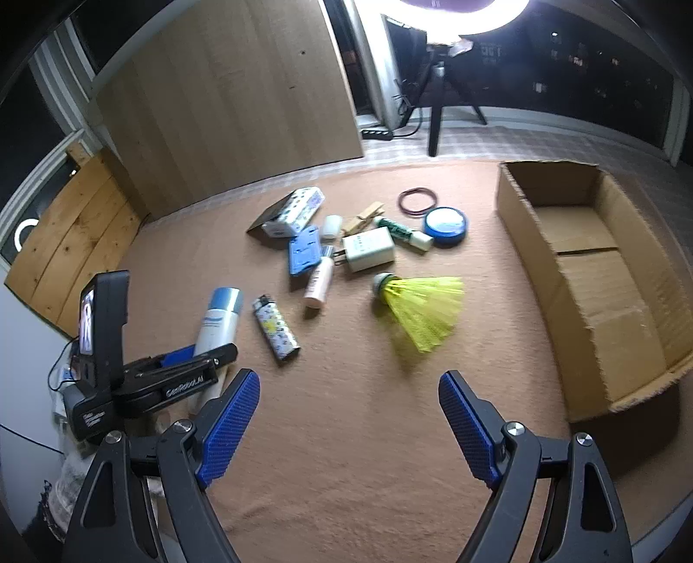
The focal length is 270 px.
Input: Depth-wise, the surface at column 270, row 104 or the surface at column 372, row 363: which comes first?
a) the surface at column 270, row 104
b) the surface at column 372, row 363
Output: b
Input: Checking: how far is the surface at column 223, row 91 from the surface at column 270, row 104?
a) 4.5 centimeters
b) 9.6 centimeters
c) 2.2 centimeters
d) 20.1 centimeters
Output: b
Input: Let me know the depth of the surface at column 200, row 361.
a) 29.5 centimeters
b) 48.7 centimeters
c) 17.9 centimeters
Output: c
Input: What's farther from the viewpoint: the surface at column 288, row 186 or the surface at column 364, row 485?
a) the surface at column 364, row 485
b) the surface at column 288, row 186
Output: b
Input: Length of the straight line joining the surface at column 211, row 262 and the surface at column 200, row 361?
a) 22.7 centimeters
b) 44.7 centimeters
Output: a
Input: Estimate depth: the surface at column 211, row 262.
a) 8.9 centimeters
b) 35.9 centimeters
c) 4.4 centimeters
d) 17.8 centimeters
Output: b
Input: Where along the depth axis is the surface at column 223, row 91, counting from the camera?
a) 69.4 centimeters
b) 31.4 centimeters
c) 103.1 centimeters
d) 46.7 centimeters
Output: b
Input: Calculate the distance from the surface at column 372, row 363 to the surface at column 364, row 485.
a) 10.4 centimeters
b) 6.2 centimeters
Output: a
